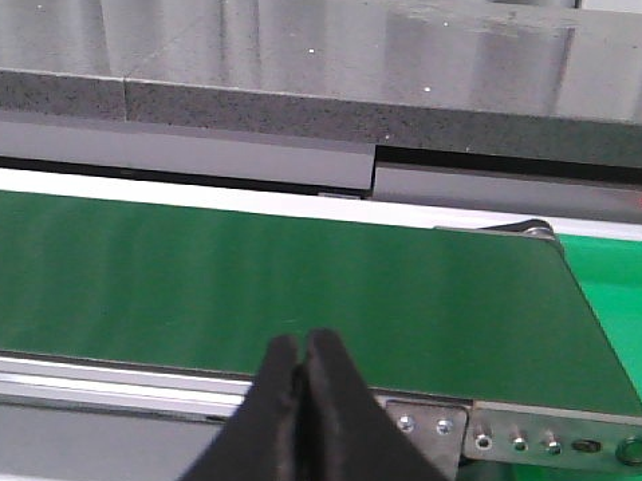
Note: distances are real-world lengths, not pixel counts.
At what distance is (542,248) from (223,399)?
0.22 metres

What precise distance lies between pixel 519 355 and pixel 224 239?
0.17 metres

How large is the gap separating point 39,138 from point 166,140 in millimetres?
118

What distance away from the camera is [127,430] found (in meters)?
0.34

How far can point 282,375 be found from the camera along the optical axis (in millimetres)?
96

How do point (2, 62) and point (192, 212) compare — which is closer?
point (192, 212)

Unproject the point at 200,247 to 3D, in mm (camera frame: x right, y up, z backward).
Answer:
(-68, -4, -368)

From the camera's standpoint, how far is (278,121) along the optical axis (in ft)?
1.84

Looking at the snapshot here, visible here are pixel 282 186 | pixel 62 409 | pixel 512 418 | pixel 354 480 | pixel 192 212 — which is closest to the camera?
pixel 354 480

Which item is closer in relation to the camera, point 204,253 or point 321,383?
point 321,383

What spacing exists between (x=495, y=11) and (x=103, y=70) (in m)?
0.66

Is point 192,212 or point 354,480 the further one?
point 192,212

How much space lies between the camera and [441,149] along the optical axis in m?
0.57

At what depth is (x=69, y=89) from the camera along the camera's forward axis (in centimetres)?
55.4

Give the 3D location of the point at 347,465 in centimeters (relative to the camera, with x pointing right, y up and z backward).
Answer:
(0.3, -2.5, -7.5)

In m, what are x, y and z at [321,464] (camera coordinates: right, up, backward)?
(0.000, -0.028, -0.086)

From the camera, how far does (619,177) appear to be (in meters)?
0.59

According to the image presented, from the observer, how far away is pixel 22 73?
54.9 centimetres

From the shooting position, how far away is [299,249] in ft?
1.23

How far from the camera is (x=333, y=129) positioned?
1.844 ft

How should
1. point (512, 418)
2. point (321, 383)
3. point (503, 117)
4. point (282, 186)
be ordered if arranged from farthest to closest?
1. point (282, 186)
2. point (503, 117)
3. point (512, 418)
4. point (321, 383)

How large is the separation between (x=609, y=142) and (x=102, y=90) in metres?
0.43

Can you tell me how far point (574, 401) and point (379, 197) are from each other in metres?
0.35
